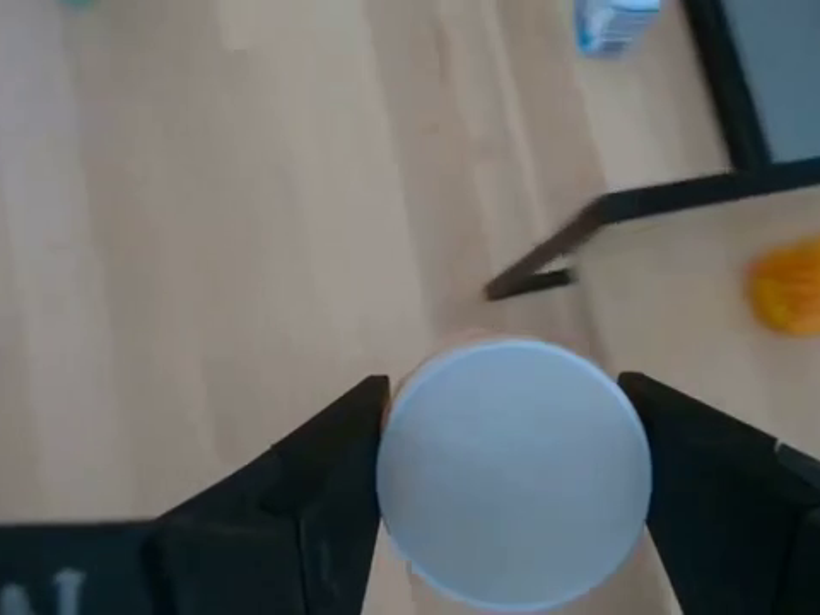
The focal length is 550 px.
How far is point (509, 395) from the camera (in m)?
0.09
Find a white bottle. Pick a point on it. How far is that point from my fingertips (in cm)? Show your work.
Where the fingertips would meet: at (508, 398), depth ≈ 10.9 cm
White bottle: at (610, 28), depth ≈ 37.1 cm
Forward = object depth − fingertip depth = 37.1 − 10.9 = 26.2 cm
Right of the fingertips ≈ 9.5 cm
Down from the fingertips ≈ -20.6 cm
Total distance = √(forward² + right² + down²) = √(26.2² + 9.5² + (-20.6)²) = 34.7 cm
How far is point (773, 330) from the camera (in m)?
0.23
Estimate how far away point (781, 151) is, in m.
0.39
